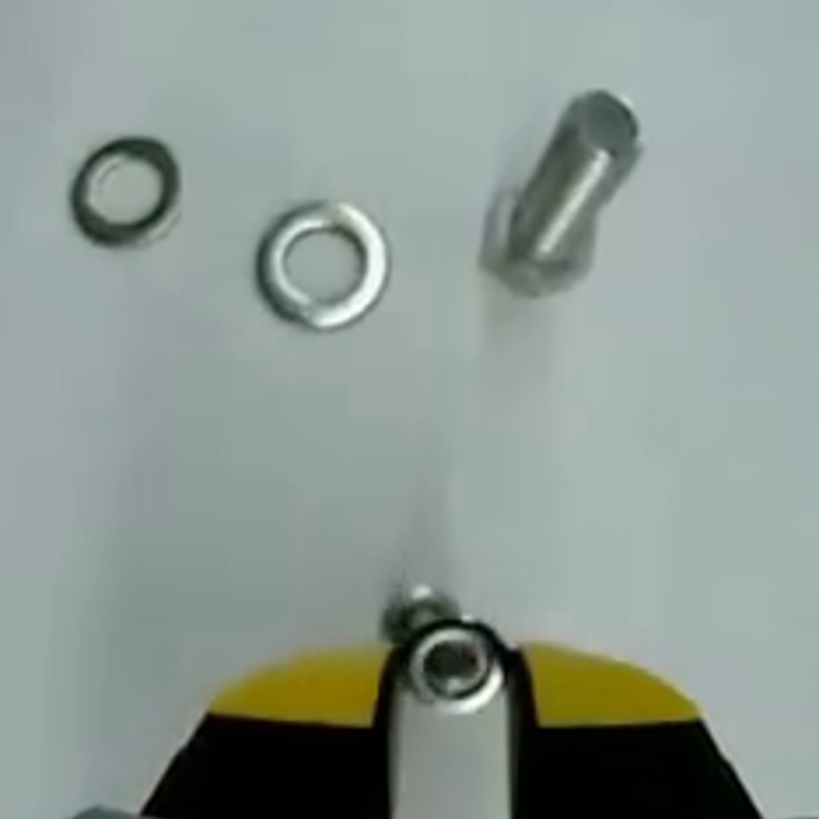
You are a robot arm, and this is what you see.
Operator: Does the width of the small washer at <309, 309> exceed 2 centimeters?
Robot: yep
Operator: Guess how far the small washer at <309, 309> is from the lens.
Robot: ~19.6 centimeters
